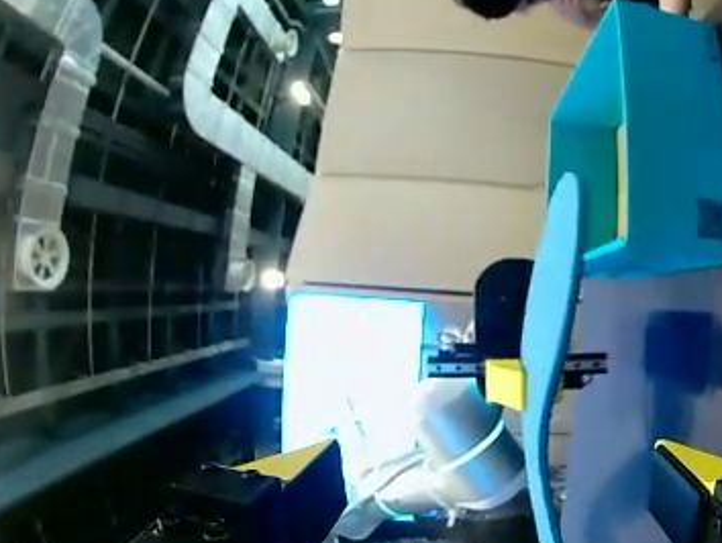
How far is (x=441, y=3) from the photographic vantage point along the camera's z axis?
2178 millimetres

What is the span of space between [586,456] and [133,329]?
475.6cm

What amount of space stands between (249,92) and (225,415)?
428.0 cm

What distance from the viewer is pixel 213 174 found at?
210.56 inches

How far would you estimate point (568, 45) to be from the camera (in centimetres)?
206.8

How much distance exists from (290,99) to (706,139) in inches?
238.88

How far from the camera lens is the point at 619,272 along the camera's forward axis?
53.3 cm

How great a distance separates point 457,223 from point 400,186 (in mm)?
382

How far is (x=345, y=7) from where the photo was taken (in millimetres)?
2337

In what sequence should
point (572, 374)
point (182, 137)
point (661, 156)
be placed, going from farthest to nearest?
1. point (182, 137)
2. point (661, 156)
3. point (572, 374)

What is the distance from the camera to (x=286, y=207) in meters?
6.473

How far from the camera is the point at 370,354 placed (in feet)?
6.342

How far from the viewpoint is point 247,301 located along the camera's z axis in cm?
634.8

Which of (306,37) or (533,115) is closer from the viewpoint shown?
(533,115)

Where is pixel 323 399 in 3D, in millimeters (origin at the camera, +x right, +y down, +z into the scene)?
(-195, 577, 1935)

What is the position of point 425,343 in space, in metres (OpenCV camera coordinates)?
(0.287, 0.328, 1.918)

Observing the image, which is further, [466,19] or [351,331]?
[466,19]
